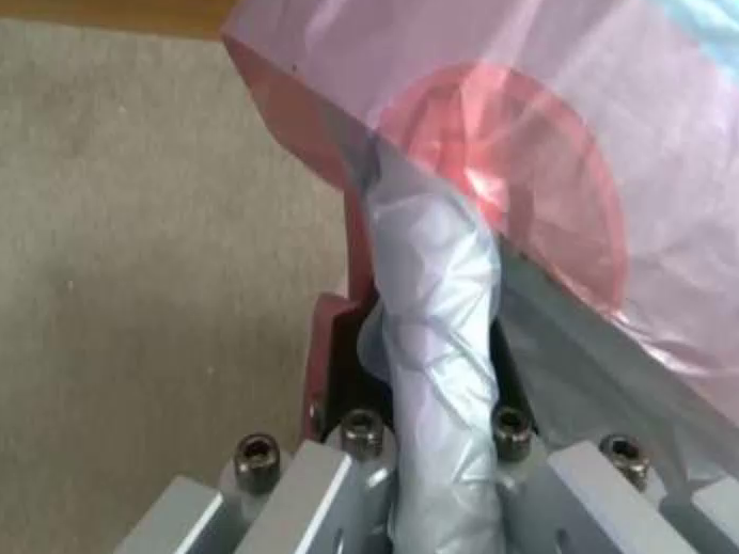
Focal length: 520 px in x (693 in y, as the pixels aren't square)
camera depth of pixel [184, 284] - 15.9 inches
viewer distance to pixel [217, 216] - 16.8 inches
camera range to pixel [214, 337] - 15.7 inches
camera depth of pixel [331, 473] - 3.3 inches
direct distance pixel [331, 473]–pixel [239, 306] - 13.4 inches
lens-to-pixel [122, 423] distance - 14.2 inches
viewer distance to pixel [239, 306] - 16.2 inches
